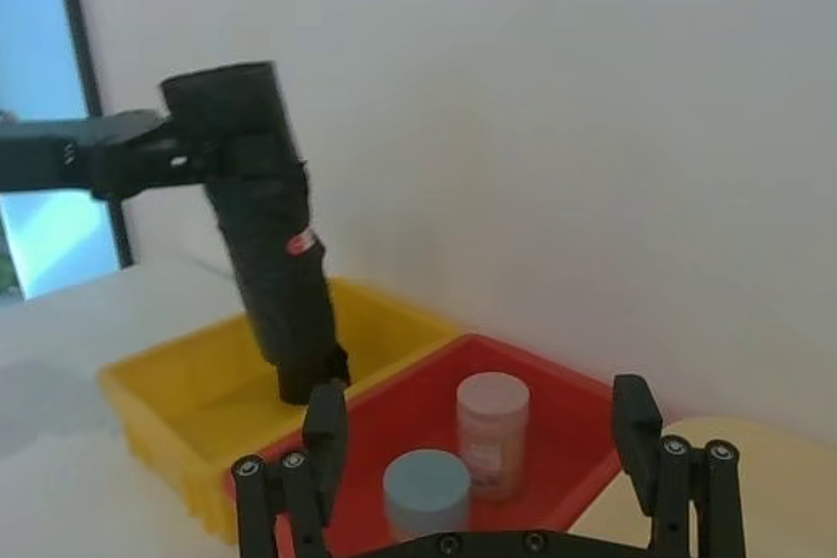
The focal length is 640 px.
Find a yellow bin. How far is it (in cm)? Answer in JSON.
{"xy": [197, 403], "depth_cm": 55.8}
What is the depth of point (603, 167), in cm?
45.0
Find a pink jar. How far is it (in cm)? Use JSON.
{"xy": [492, 397], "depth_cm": 43.8}
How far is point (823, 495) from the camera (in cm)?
40.0
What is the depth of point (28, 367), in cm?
61.4
